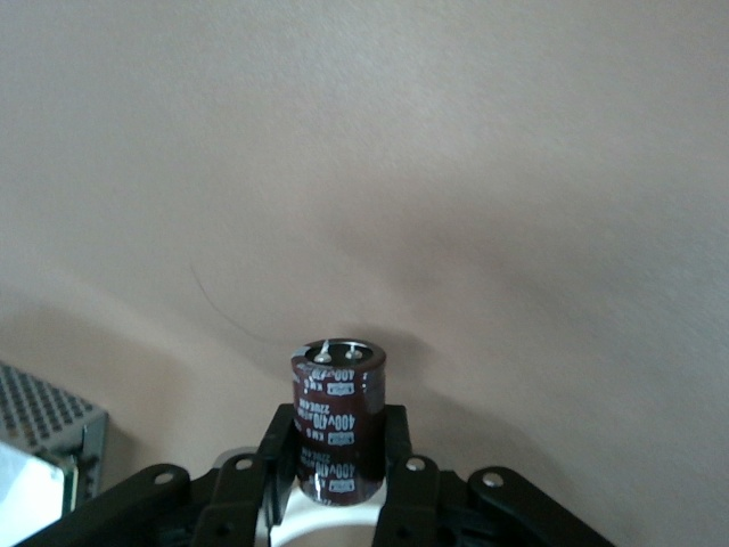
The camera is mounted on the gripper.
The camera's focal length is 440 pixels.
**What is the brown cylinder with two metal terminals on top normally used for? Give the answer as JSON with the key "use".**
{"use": "storing electric charge in a circuit"}

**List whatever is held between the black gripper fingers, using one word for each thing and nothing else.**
Capacitor

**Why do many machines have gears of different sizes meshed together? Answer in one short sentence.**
Gears of different sizes change the speed and turning force passed between shafts.

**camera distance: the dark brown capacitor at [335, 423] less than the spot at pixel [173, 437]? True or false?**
true

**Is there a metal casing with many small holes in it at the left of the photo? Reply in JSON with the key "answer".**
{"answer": "yes"}

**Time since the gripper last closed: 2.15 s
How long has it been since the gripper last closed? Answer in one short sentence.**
It has been 2.15 s since the gripper last closed.

